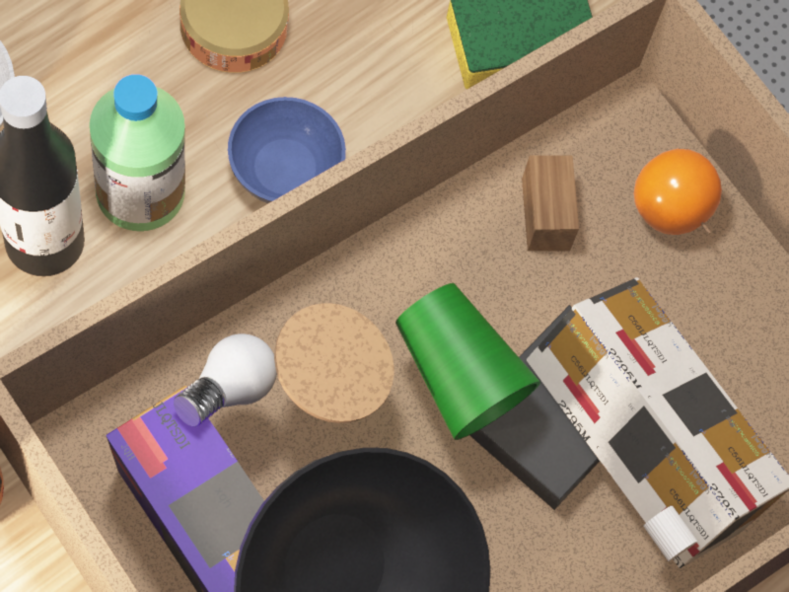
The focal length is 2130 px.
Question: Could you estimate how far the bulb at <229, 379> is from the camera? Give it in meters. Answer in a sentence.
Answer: Its depth is about 1.45m.

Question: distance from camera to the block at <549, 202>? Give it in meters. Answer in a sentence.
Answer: The depth is 1.61m.

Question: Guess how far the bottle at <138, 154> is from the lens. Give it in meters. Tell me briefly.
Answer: Roughly 1.51m.

